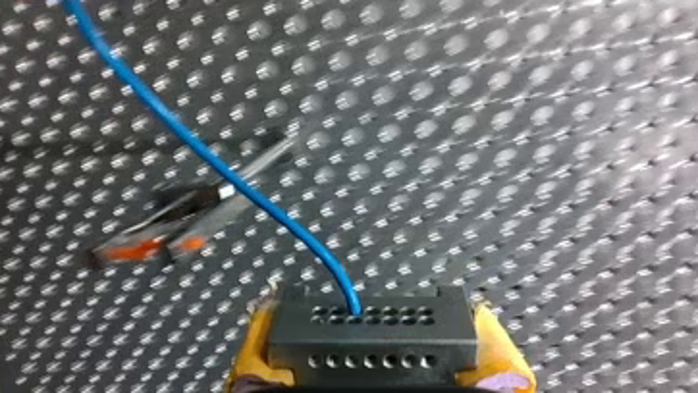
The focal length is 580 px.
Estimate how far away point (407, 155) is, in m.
0.316
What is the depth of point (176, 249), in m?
0.170
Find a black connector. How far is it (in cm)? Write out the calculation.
Position in the image: (373, 334)
Edges: (267, 335), (475, 338)
Span in pixels = sqrt((475 - 267)**2 + (338 - 335)**2) = 208 px
Actual span ~ 4.4 cm
Depth = focal length * actual span / span in pixels = 580 * 4.4 / 208 = 12.3 cm
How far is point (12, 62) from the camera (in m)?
0.329
